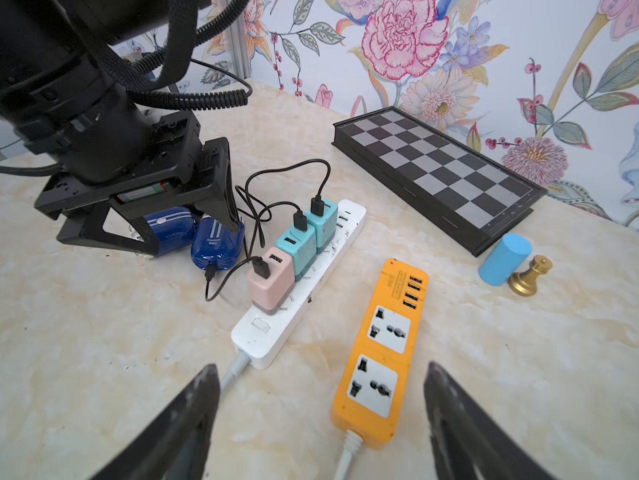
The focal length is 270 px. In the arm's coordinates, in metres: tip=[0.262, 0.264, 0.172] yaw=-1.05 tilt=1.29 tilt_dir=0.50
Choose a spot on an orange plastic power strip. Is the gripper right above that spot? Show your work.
Orange plastic power strip: pixel (371, 389)
Where the gripper would land: (312, 467)
Offset right in the picture ≈ 0.045 m
Offset up in the picture ≈ 0.042 m
Picture right, in the arm's axes = (cos(yaw), sin(yaw)) = (cos(-1.05), sin(-1.05)) = (0.498, -0.867)
Picture up, in the arm's axes = (-sin(yaw), cos(yaw)) = (0.867, 0.498)
Move = offset right × picture right + offset up × picture up = 0.045 × (0.498, -0.867) + 0.042 × (0.867, 0.498) = (0.059, -0.018) m
Goal = tip + move = (0.262, 0.264) + (0.059, -0.018) = (0.321, 0.246) m
Length of the move = √(0.059² + (-0.018)²) = 0.062 m
Lined up (within 0.02 m)? 0.062 ≥ 0.02, so no
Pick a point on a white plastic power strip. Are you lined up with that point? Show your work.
White plastic power strip: pixel (262, 332)
Where the gripper would land: (312, 467)
Offset right in the picture ≈ -0.049 m
Offset up in the picture ≈ 0.086 m
Picture right, in the arm's axes = (cos(yaw), sin(yaw)) = (cos(-1.05), sin(-1.05)) = (0.498, -0.867)
Picture up, in the arm's axes = (-sin(yaw), cos(yaw)) = (0.867, 0.498)
Move = offset right × picture right + offset up × picture up = -0.049 × (0.498, -0.867) + 0.086 × (0.867, 0.498) = (0.050, 0.085) m
Goal = tip + move = (0.262, 0.264) + (0.050, 0.085) = (0.312, 0.349) m
Length of the move = √(0.050² + 0.085²) = 0.099 m
Lined up (within 0.02 m)? 0.099 ≥ 0.02, so no
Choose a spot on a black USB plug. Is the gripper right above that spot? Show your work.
Black USB plug: pixel (259, 265)
Where the gripper would land: (312, 467)
Offset right in the picture ≈ -0.049 m
Offset up in the picture ≈ 0.108 m
Picture right, in the arm's axes = (cos(yaw), sin(yaw)) = (cos(-1.05), sin(-1.05)) = (0.498, -0.867)
Picture up, in the arm's axes = (-sin(yaw), cos(yaw)) = (0.867, 0.498)
Move = offset right × picture right + offset up × picture up = -0.049 × (0.498, -0.867) + 0.108 × (0.867, 0.498) = (0.069, 0.096) m
Goal = tip + move = (0.262, 0.264) + (0.069, 0.096) = (0.331, 0.360) m
Length of the move = √(0.069² + 0.096²) = 0.118 m
Lined up (within 0.02 m)? 0.118 ≥ 0.02, so no
